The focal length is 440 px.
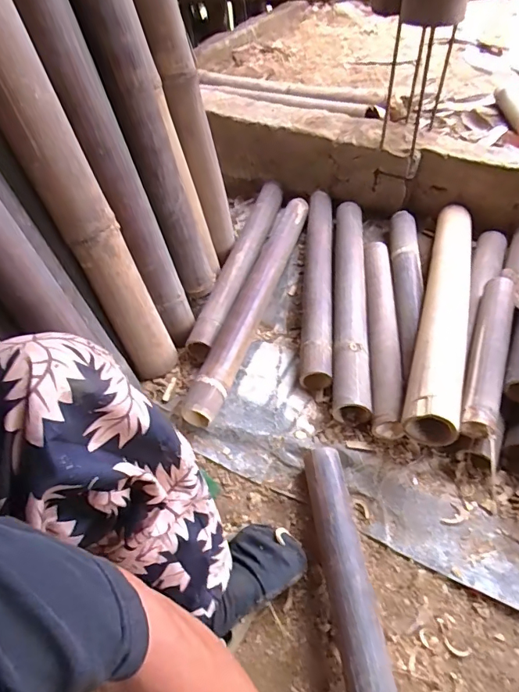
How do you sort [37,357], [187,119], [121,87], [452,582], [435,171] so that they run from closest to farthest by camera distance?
1. [37,357]
2. [452,582]
3. [121,87]
4. [187,119]
5. [435,171]

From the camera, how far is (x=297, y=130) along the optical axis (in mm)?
1121

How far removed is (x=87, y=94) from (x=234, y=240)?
476mm

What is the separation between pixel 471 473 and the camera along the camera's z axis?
27.28 inches

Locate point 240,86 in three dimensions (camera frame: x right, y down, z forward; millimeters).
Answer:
(-56, -787, 1345)

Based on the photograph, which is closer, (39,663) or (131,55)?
(39,663)

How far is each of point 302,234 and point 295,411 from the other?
518 millimetres

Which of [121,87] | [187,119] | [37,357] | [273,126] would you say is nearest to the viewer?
[37,357]

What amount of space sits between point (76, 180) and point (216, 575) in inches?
21.60

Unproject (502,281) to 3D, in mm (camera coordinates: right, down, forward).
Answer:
(454, -120, 805)

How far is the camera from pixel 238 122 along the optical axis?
118.9 cm

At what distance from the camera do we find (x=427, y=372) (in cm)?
66.7

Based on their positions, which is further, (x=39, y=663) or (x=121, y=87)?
(x=121, y=87)

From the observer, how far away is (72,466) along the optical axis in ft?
1.019

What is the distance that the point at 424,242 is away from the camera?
41.51 inches

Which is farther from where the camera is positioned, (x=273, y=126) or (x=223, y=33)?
(x=223, y=33)

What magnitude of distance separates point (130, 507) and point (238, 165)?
1.151 meters

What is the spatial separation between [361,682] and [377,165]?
1015mm

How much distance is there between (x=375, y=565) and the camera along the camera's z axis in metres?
0.631

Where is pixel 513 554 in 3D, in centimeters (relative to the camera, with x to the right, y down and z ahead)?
(36.8, 30.3, 61.6)

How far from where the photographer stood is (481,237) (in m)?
0.991

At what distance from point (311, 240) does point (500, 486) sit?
648mm

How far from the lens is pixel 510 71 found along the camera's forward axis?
1382 mm
